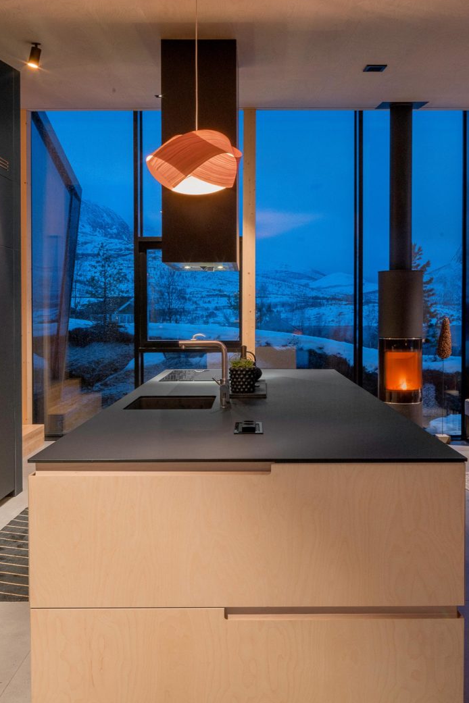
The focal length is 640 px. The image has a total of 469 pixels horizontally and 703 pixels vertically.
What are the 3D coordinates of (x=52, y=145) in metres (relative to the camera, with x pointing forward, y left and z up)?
(6.23, 1.75, 1.98)

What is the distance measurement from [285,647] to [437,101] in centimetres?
502

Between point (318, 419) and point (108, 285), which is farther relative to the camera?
point (108, 285)

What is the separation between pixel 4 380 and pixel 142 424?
90.1 inches

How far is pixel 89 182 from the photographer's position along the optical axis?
6.19 m

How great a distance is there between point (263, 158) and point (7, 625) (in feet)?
16.1

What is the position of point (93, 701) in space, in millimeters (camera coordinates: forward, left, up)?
(1756, 382, -952)

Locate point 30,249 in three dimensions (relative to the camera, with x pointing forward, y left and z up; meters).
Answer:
(6.26, 1.97, 0.99)

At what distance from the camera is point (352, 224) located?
20.5 ft

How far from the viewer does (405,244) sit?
18.3 feet

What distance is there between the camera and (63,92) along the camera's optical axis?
17.0 ft

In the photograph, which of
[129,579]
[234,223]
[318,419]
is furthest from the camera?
[234,223]

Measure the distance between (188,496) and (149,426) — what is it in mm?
564

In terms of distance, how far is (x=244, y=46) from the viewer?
4.20 metres

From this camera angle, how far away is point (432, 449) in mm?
1848

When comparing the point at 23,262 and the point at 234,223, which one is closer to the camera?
the point at 234,223

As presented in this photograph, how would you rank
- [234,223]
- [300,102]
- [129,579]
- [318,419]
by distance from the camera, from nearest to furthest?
[129,579]
[318,419]
[234,223]
[300,102]

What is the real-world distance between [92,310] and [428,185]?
3.46 m

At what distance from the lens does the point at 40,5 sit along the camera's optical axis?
3593mm

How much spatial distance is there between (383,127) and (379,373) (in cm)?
243

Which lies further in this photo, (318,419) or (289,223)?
(289,223)

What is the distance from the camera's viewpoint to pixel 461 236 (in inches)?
243

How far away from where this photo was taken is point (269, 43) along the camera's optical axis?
13.6 ft
